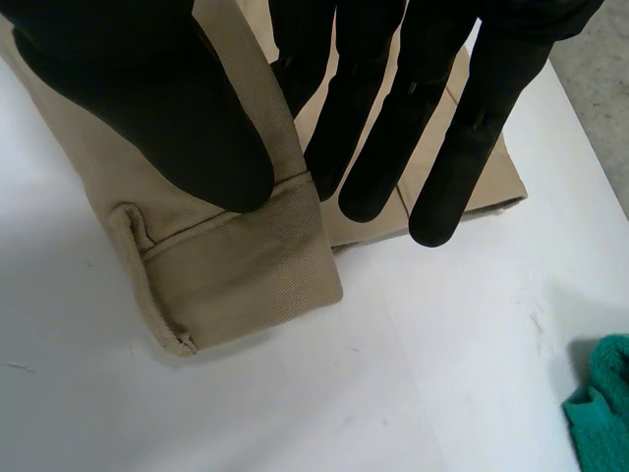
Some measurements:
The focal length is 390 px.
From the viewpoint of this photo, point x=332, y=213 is 23.5cm away.
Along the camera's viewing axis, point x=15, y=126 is 17.2cm out.
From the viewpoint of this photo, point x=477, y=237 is 29.9cm away.
